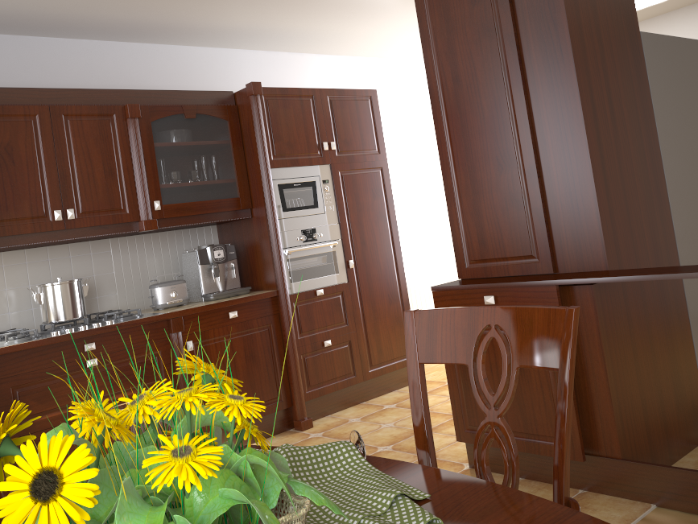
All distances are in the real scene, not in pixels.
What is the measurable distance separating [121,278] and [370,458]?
11.3ft

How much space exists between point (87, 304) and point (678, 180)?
315 cm

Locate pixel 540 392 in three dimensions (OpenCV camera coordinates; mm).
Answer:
(726, 491, 2732)

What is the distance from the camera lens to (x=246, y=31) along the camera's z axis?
4.45 metres

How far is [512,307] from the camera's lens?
1096 millimetres

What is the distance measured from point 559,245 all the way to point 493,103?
65 cm

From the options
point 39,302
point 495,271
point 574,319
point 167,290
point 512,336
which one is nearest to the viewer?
point 574,319

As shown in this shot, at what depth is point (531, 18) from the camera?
271 cm

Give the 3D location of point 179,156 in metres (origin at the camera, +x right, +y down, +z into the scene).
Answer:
(-0.96, -0.59, 4.00)

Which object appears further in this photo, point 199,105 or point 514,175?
point 199,105

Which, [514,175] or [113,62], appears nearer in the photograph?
[514,175]

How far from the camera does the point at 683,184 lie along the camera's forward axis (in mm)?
3093

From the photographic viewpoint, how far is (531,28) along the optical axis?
2.72 m

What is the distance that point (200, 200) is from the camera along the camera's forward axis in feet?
13.3

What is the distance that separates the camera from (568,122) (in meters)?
2.66

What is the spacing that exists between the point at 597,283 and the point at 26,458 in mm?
2308

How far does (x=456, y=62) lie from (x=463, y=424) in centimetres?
154

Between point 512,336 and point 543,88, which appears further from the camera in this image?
point 543,88

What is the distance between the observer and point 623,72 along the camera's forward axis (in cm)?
283

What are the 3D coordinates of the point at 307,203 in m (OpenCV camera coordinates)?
(-0.26, -0.37, 4.41)

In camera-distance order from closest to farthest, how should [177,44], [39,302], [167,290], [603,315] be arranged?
[603,315] < [39,302] < [167,290] < [177,44]

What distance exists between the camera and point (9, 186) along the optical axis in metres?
3.43

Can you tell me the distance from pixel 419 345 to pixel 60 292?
9.43 feet
